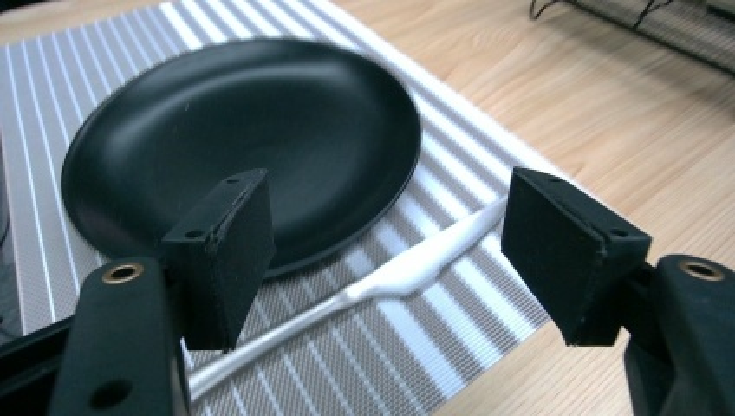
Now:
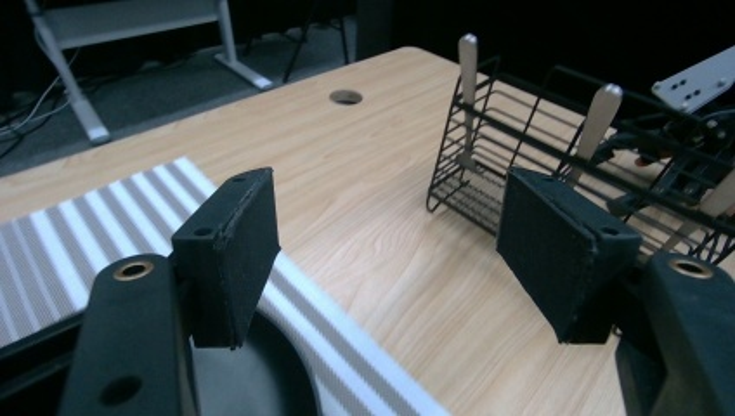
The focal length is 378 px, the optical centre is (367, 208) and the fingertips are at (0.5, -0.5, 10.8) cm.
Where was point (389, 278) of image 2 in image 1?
[486, 62]
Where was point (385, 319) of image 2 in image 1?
[480, 90]
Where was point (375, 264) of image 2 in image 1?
[472, 52]
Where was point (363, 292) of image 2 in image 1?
[458, 70]
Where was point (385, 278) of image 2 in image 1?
[482, 62]
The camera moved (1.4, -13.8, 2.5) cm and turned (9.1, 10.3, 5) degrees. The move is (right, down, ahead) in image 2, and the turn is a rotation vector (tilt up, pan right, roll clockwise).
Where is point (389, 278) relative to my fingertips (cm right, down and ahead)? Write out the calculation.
Same point in image 1: (486, 62)
Lens distortion: small
With the camera's turn undone = (486, 62) rotated by (-9.1, -10.3, -5) degrees = (401, 125)
Parallax in y = 125 - 278 = -153 px
Pixels from centre = 125 - 208 = -83 px
Depth = (focal length × move down - pixels from centre × move ahead) / parallax = (378 × (-13.8) - (-83) × 2.5) / (-153) = (-5216.4 - (-207.5)) / (-153) = -5008.9 / (-153) = 32.7 cm
Right of the camera = (x - centre x) × depth / focal length = (389 - 367) × 32.7 / 378 = 1.9 cm
Down from the camera = (y - centre y) × depth / focal length = (278 - 208) × 32.7 / 378 = 6.1 cm
Offset = (right, down, depth) - fingertips = (1.9, 6.1, 32.7) - (0.5, -0.5, 10.8) = (1.4, 6.6, 21.9) cm
Would closing now pinch that exact spot? no
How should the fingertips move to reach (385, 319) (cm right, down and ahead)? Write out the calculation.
Same point in image 1: (480, 90)
Lens distortion: small
With the camera's turn undone = (480, 90) rotated by (-9.1, -10.3, -5) degrees = (399, 150)
Parallax in y = 150 - 319 = -169 px
Pixels from centre = 150 - 208 = -58 px
Depth = (focal length × move down - pixels from centre × move ahead) / parallax = (378 × (-13.8) - (-58) × 2.5) / (-169) = (-5216.4 - (-145)) / (-169) = -5071.4 / (-169) = 30.0 cm
Right of the camera = (x - centre x) × depth / focal length = (385 - 367) × 30.0 / 378 = 1.4 cm
Down from the camera = (y - centre y) × depth / focal length = (319 - 208) × 30.0 / 378 = 8.8 cm
Offset = (right, down, depth) - fingertips = (1.4, 8.8, 30.0) - (0.5, -0.5, 10.8) = (0.9, 9.3, 19.2) cm
Would closing now pinch that exact spot? no
